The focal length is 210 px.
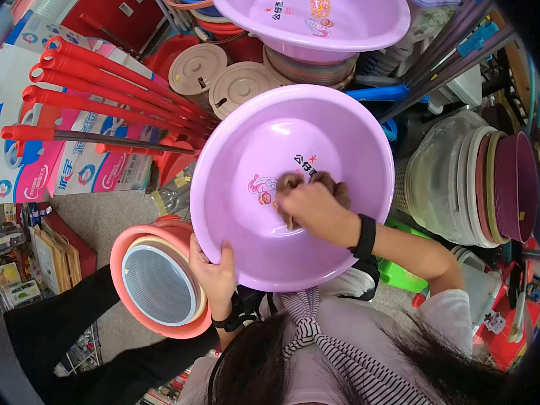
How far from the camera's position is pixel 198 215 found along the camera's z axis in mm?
253

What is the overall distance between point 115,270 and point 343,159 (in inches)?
26.05

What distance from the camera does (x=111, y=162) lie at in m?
0.54

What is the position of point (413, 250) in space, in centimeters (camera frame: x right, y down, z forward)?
(22.0, 7.2, 25.3)

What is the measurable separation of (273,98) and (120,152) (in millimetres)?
600

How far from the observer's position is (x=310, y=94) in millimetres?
225

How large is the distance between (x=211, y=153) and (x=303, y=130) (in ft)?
0.64

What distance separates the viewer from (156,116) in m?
0.42

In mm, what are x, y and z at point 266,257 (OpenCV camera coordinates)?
(-5, 100, 369)

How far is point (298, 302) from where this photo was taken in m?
0.31

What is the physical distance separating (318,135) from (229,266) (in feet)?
0.90

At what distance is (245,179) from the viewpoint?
371 mm

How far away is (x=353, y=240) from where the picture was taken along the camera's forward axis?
0.27m

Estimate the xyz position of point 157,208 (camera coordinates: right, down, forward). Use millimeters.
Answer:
(-491, 26, 816)

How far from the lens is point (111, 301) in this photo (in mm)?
519

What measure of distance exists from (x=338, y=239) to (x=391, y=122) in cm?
64.8

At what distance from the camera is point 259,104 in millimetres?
221
